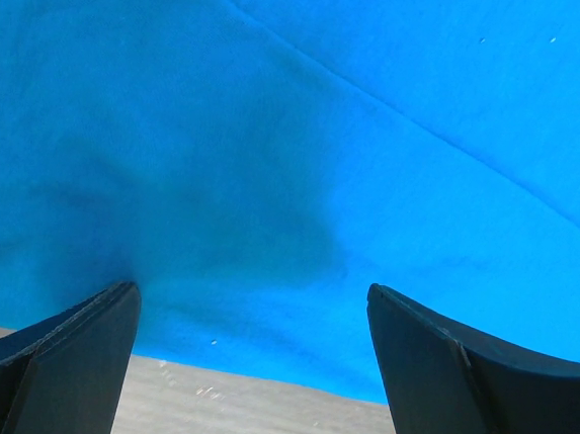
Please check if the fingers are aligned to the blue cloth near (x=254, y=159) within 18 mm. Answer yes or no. No.
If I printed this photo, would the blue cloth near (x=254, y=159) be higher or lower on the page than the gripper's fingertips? Higher.
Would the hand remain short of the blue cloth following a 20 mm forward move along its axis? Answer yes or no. Yes.
